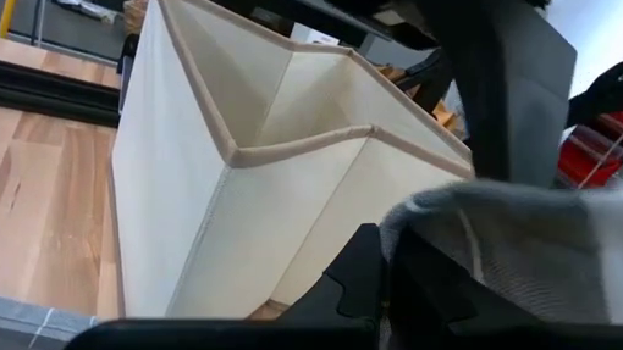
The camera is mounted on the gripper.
> Which is closer to the camera if you compare the spot at pixel x=412, y=157 and the spot at pixel x=611, y=146?
the spot at pixel x=412, y=157
> distance from the spot at pixel x=224, y=56 to the spot at pixel x=136, y=129?
10.7 centimetres
> Length of the straight line joining the spot at pixel x=183, y=138 and the spot at pixel x=412, y=157?
16.9 centimetres
> distance camera the spot at pixel x=102, y=10
224.4 centimetres
> Can you estimate how far the spot at pixel x=16, y=160 is from the spot at pixel x=102, y=10?
224.5 centimetres
> Compared with the spot at pixel x=183, y=138, is the spot at pixel x=224, y=56 farther from the camera?
yes
> What's the depth to the spot at pixel x=136, y=129?
34.7 centimetres
> Tell me the distance from the viewpoint to the spot at pixel x=16, y=160.
38.8 centimetres
